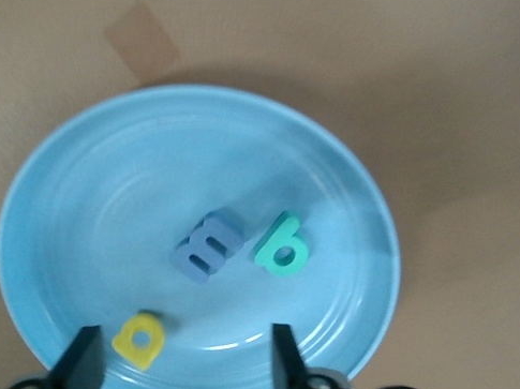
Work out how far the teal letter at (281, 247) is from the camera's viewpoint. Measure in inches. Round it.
around 8 in
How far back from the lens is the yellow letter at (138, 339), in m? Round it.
around 0.24 m
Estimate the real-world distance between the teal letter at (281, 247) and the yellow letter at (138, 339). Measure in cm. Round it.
around 10 cm
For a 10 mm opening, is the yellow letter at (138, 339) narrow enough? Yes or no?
no
